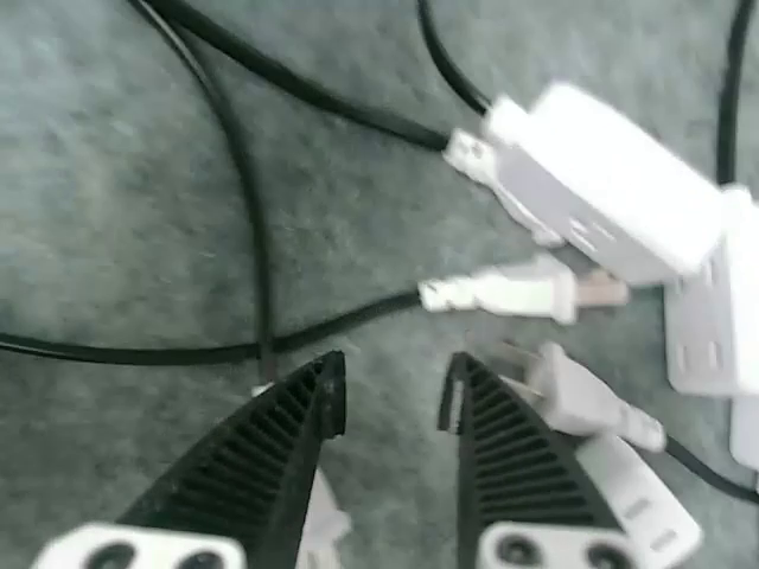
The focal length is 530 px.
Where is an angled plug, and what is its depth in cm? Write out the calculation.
Position in the image: (569, 395)
Edge pixels: (567, 432), (605, 383)
Size in pixels = √((605 − 567)² + (432 − 383)²) = 62 px
Actual size ≈ 1.7 cm
Depth = focal length × actual size / size in pixels = 530 × 1.7 / 62 = 14.5 cm
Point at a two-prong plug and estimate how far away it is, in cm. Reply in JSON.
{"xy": [522, 291], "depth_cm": 13.8}
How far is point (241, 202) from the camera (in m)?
0.145
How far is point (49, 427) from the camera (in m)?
0.136
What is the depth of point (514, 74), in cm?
15.9
